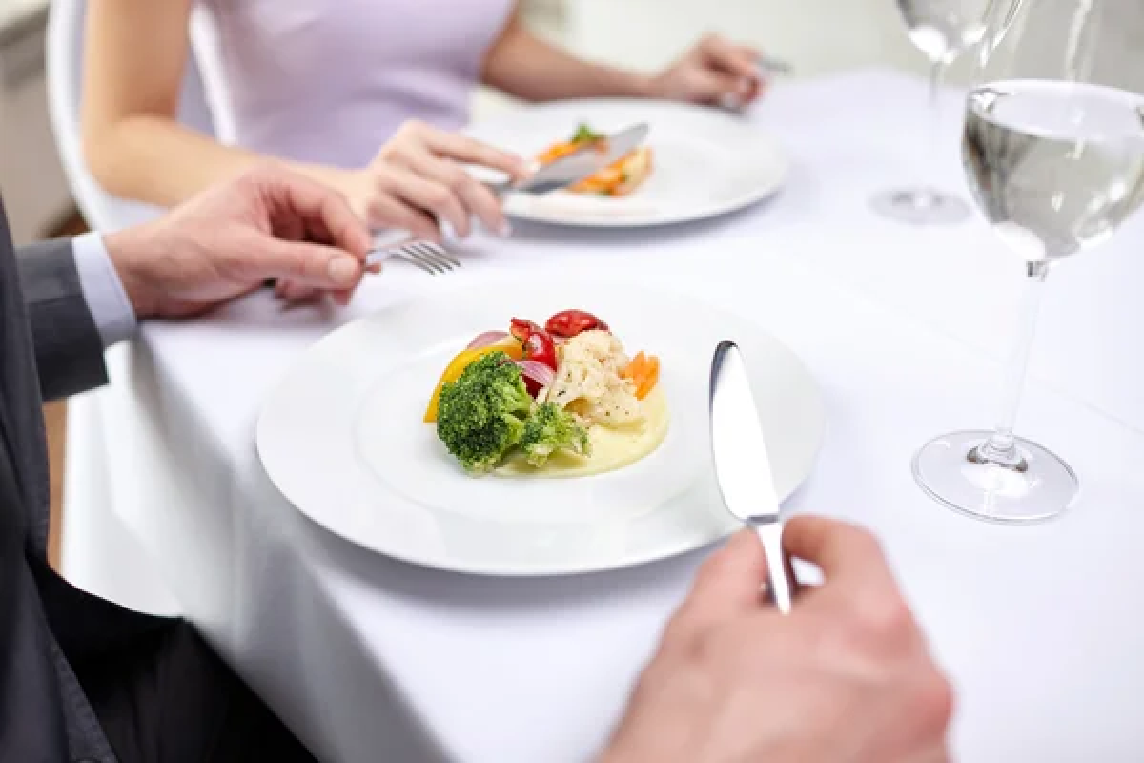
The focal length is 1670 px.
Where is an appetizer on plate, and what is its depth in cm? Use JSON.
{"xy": [550, 401], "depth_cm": 85.2}
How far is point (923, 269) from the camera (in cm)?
109.8
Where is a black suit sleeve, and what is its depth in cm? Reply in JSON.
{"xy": [60, 321], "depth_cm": 102.8}
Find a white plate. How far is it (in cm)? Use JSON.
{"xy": [517, 521], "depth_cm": 79.7}
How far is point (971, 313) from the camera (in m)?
1.035
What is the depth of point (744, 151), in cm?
127.7
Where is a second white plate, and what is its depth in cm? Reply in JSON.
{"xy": [677, 176], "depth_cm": 124.7}
